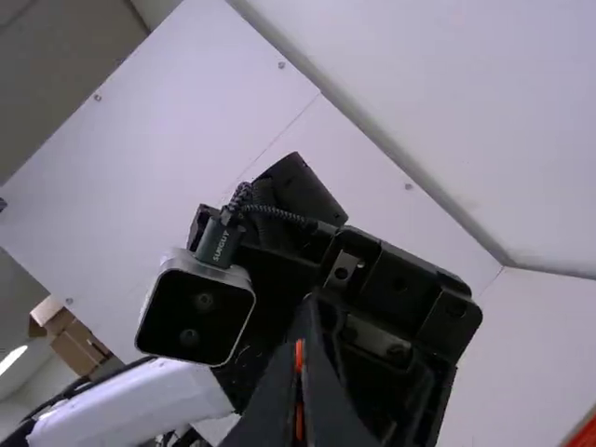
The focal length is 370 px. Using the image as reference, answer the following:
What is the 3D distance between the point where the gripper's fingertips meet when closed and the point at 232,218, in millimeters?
77

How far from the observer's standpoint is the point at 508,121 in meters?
0.52

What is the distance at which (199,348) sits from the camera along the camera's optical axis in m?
0.16

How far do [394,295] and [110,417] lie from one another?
0.832 feet

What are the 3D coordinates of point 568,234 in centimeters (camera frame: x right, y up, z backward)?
(46.1, -1.1, -61.9)

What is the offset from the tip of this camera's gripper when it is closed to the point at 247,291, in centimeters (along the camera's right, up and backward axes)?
(-2.3, 0.8, -6.0)

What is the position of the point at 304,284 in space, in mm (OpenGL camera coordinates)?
(2, -27, -171)

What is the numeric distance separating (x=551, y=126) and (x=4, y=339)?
3528 millimetres

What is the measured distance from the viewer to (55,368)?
2946 mm

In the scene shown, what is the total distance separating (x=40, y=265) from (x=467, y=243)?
994 millimetres

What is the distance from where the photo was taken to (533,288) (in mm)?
732

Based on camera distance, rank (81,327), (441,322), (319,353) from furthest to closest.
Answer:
(81,327) → (441,322) → (319,353)

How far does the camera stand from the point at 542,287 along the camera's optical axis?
2.335 ft

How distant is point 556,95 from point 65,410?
59.7 centimetres

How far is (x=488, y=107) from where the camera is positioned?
533mm

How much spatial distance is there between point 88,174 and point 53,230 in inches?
5.93

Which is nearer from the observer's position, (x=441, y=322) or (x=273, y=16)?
(x=441, y=322)

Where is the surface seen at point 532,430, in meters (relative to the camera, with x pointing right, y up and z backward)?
(0.324, -0.282, -0.502)

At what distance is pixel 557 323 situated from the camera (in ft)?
2.01

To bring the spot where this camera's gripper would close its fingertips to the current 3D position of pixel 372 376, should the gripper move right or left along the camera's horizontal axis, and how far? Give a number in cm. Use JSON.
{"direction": "right", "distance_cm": 2.7}

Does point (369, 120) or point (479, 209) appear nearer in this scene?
point (479, 209)

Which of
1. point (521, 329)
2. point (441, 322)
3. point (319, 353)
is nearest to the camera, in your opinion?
point (319, 353)

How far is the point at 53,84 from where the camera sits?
1.05m

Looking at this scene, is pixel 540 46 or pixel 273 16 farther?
pixel 273 16

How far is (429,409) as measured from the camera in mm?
125

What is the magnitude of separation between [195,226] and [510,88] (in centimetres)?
47.6

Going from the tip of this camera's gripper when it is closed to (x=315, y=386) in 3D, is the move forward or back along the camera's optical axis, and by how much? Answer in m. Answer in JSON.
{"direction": "back", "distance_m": 0.027}
